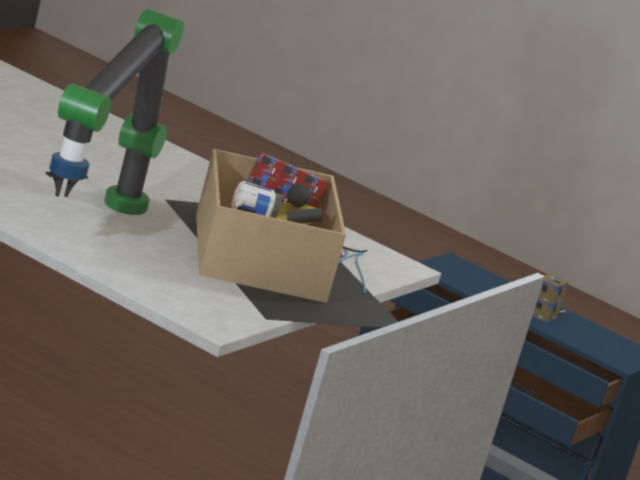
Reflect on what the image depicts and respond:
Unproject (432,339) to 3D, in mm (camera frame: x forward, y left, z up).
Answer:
(4902, -249, -220)

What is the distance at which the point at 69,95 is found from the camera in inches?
187.21

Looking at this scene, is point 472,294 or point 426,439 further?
point 472,294

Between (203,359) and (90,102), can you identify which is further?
(203,359)

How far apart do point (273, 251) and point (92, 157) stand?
76.7 cm

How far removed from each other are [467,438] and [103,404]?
60.41 inches

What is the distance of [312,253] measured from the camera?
500.7cm

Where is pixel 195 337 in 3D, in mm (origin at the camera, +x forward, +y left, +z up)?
(4704, 264, -207)

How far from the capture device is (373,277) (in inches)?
208.20

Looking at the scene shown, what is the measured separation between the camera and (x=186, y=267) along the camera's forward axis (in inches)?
198.18

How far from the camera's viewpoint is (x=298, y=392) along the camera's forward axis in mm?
6923

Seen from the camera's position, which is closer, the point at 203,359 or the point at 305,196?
the point at 305,196

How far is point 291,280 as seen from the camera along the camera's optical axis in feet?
16.495

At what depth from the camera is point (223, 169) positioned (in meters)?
5.336

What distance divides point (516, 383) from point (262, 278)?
179.3cm

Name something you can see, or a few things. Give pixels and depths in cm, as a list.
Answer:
- box (284,178): 526.9 cm
- jar (256,200): 508.7 cm

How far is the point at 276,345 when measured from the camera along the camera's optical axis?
7.225 m

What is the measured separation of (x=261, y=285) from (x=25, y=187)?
2.116 feet
